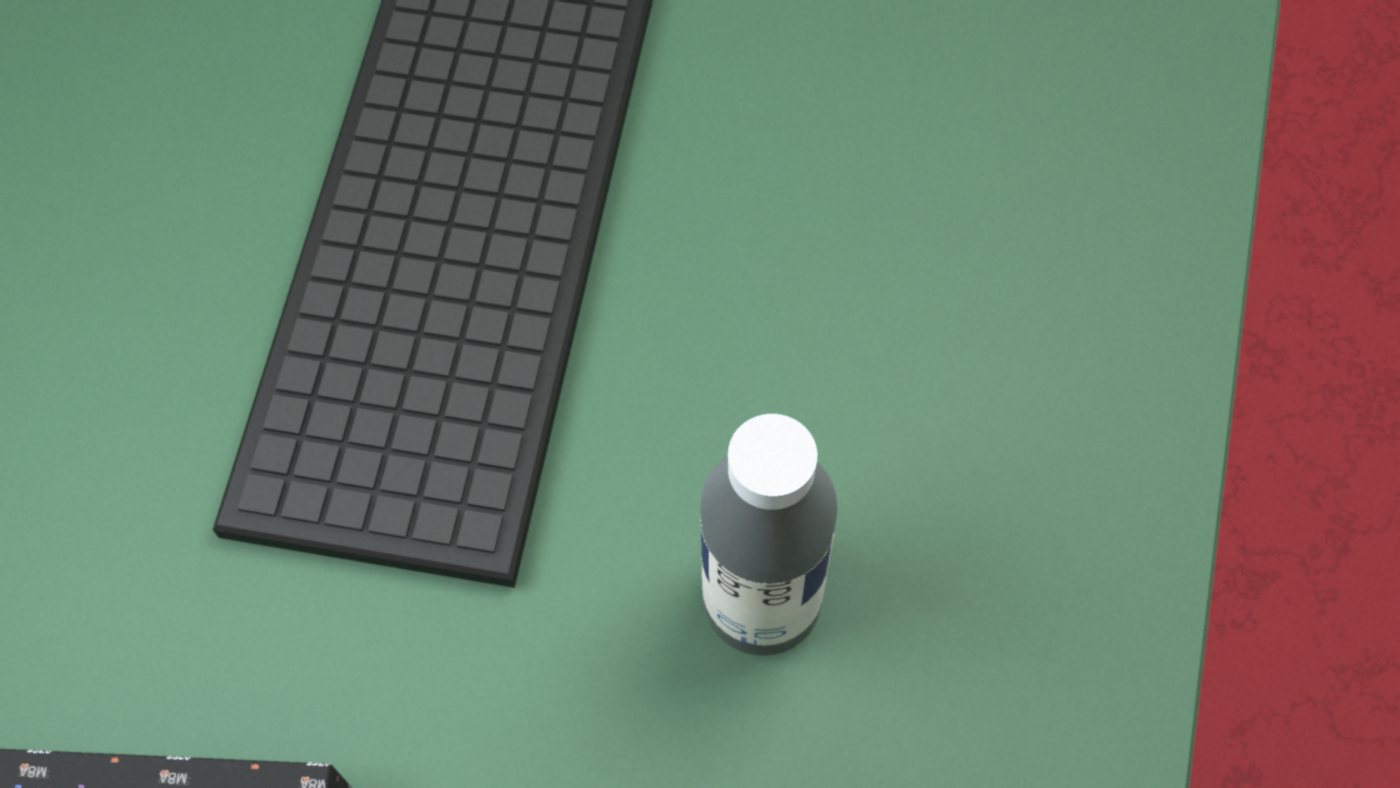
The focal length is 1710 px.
**Question:** Camera distance of pixel (487, 543)?
A. 40.9 inches
B. 19.2 inches
C. 13.2 inches
D. 28.0 inches
**Answer:** D

**Question:** Camera distance of the bottle @ (766, 537)?
A. 13.9 inches
B. 39.9 inches
C. 23.6 inches
D. 8.2 inches
**Answer:** C

**Question:** Camera distance of pixel (1225, 597)?
A. 66.2 inches
B. 234.3 inches
C. 440.8 inches
D. 124.5 inches
**Answer:** A

**Question:** Camera distance of pixel (1141, 414)?
A. 97.8 inches
B. 16.3 inches
C. 29.6 inches
D. 53.9 inches
**Answer:** C

**Question:** Camera distance of pixel (1194, 482)?
A. 29.1 inches
B. 6.1 inches
C. 13.3 inches
**Answer:** A

